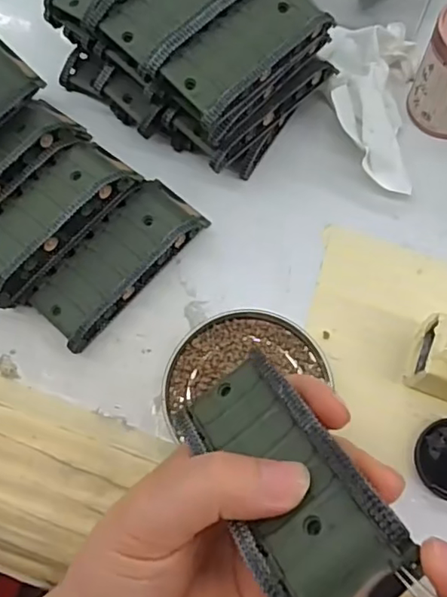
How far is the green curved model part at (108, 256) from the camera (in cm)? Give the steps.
Opposite edges: (52, 324), (179, 197)
Physical size ≈ 9.4 cm
Size in the image = √((179 − 52)² + (324 − 197)²) = 180 px
Focal length ≈ 580 px
Depth = focal length × physical size ÷ size in the image = 580 × 9.4 ÷ 180 = 30.3 cm
